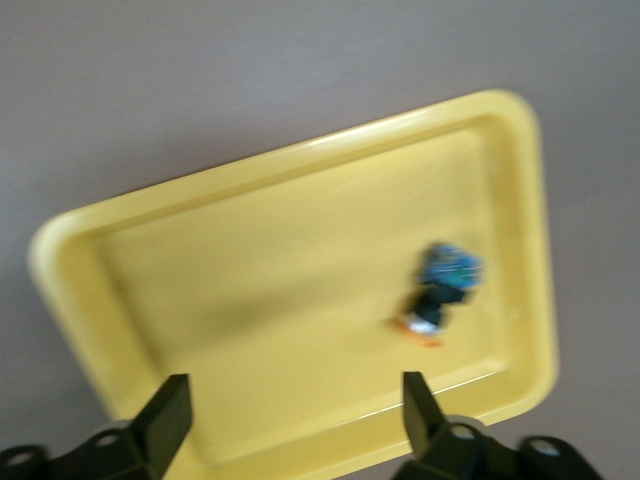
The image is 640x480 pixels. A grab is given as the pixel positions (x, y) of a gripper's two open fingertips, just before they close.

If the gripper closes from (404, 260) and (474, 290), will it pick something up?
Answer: Yes

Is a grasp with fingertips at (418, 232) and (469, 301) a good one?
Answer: Yes

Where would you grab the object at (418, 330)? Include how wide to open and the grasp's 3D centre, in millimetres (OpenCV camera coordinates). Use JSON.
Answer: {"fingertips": [[392, 287], [472, 299]], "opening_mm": 68, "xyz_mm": [87, 41, 304]}

